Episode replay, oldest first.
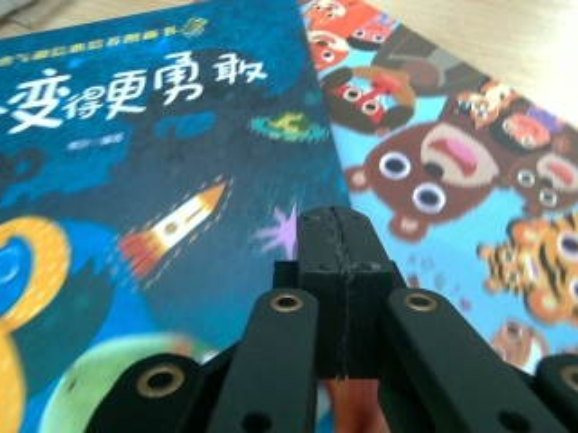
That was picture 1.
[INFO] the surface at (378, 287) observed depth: 7 centimeters.
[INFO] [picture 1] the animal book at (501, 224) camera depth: 13 centimeters.
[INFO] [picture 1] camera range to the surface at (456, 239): 13 centimeters.
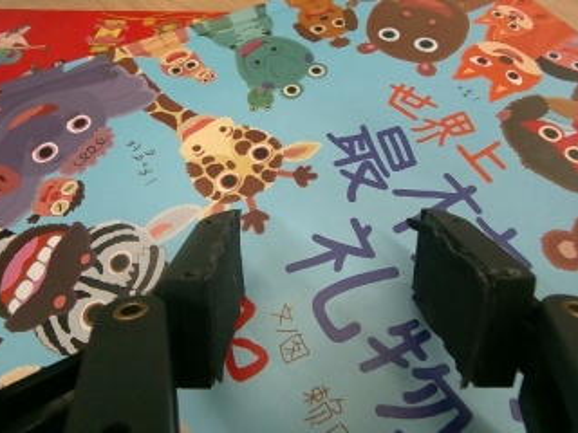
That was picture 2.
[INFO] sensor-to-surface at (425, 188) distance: 12 centimeters.
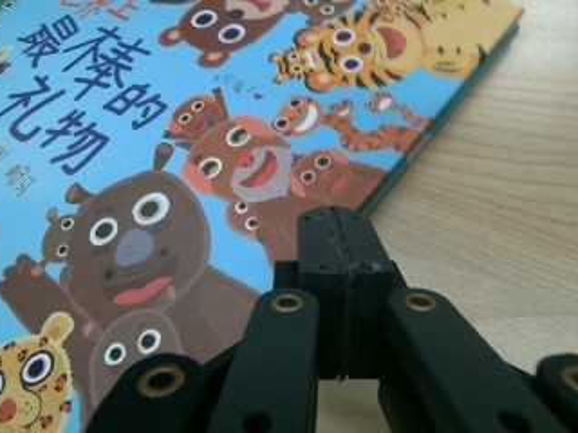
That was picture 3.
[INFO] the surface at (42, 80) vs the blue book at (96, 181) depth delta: 3 centimeters.
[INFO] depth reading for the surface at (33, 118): 15 centimeters.
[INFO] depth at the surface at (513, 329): 10 centimeters.
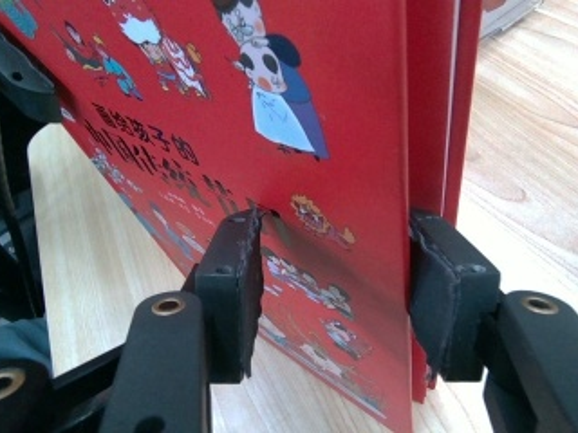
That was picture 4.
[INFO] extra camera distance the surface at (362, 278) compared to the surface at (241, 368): 2 centimeters.
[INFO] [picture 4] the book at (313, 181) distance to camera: 8 centimeters.
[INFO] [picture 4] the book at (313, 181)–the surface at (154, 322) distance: 4 centimeters.
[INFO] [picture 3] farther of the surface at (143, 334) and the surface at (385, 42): The surface at (385, 42).
